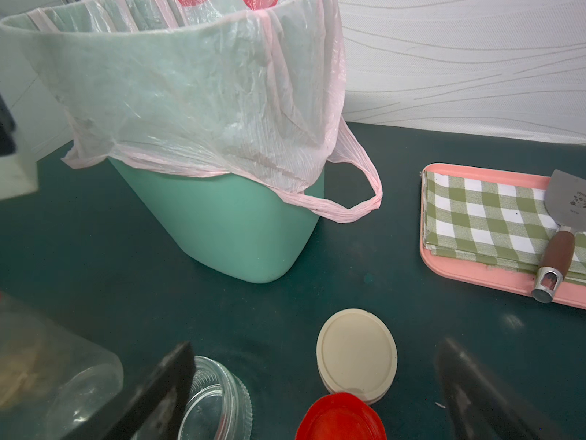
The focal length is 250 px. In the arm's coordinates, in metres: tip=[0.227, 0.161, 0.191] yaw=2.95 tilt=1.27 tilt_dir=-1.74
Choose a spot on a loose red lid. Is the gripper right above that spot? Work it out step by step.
Loose red lid: pixel (340, 419)
Where the gripper would land: (327, 429)
Error right in the picture ≈ 0.011 m
Error up in the picture ≈ 0.006 m
Picture right, in the arm's axes = (cos(yaw), sin(yaw)) = (cos(2.95), sin(2.95)) = (-0.982, 0.190)
Picture up, in the arm's axes = (-sin(yaw), cos(yaw)) = (-0.190, -0.982)
Move = error right · picture right + error up · picture up = 0.011 · (-0.982, 0.190) + 0.006 · (-0.190, -0.982) = (-0.012, -0.004) m
Goal = tip + move = (0.227, 0.161) + (-0.012, -0.004) = (0.215, 0.157) m
Length of the move = √((-0.012)² + (-0.004)²) = 0.013 m
Lined up (within 0.02 m)? 0.013 < 0.02, so yes
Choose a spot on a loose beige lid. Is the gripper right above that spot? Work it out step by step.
Loose beige lid: pixel (356, 354)
Where the gripper would land: (327, 429)
Error right in the picture ≈ 0.031 m
Error up in the picture ≈ 0.055 m
Picture right, in the arm's axes = (cos(yaw), sin(yaw)) = (cos(2.95), sin(2.95)) = (-0.982, 0.190)
Picture up, in the arm's axes = (-sin(yaw), cos(yaw)) = (-0.190, -0.982)
Move = error right · picture right + error up · picture up = 0.031 · (-0.982, 0.190) + 0.055 · (-0.190, -0.982) = (-0.041, -0.048) m
Goal = tip + move = (0.227, 0.161) + (-0.041, -0.048) = (0.186, 0.113) m
Length of the move = √((-0.041)² + (-0.048)²) = 0.063 m
Lined up (within 0.02 m)? 0.063 ≥ 0.02, so no
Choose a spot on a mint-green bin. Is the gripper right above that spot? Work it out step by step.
Mint-green bin: pixel (226, 229)
Where the gripper would land: (327, 429)
Error right in the picture ≈ -0.093 m
Error up in the picture ≈ 0.135 m
Picture right, in the arm's axes = (cos(yaw), sin(yaw)) = (cos(2.95), sin(2.95)) = (-0.982, 0.190)
Picture up, in the arm's axes = (-sin(yaw), cos(yaw)) = (-0.190, -0.982)
Move = error right · picture right + error up · picture up = -0.093 · (-0.982, 0.190) + 0.135 · (-0.190, -0.982) = (0.066, -0.150) m
Goal = tip + move = (0.227, 0.161) + (0.066, -0.150) = (0.293, 0.011) m
Length of the move = √(0.066² + (-0.150)²) = 0.164 m
Lined up (within 0.02 m)? 0.164 ≥ 0.02, so no
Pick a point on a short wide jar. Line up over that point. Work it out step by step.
Short wide jar: pixel (215, 403)
Where the gripper would land: (327, 429)
Error right in the picture ≈ -0.108 m
Error up in the picture ≈ 0.021 m
Picture right, in the arm's axes = (cos(yaw), sin(yaw)) = (cos(2.95), sin(2.95)) = (-0.982, 0.190)
Picture up, in the arm's axes = (-sin(yaw), cos(yaw)) = (-0.190, -0.982)
Move = error right · picture right + error up · picture up = -0.108 · (-0.982, 0.190) + 0.021 · (-0.190, -0.982) = (0.102, -0.041) m
Goal = tip + move = (0.227, 0.161) + (0.102, -0.041) = (0.329, 0.120) m
Length of the move = √(0.102² + (-0.041)²) = 0.110 m
Already lined up (within 0.02 m)? 0.110 ≥ 0.02, so no
